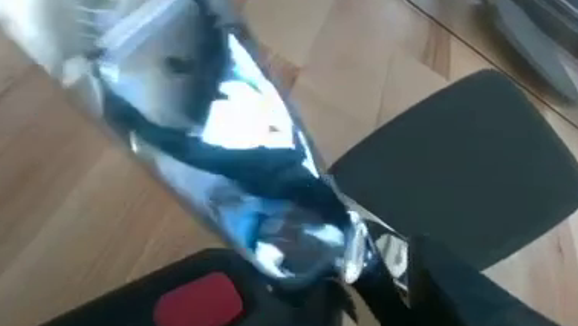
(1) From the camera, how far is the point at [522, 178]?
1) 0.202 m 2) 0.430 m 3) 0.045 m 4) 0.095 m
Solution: 1
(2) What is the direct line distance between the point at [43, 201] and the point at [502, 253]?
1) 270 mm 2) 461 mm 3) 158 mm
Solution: 3
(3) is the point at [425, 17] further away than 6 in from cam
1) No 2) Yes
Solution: 2
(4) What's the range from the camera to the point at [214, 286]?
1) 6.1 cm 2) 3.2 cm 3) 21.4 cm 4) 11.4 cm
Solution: 4
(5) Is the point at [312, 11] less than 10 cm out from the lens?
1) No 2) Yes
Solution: 1
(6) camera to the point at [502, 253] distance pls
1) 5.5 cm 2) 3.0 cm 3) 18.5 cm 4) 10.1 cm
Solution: 3
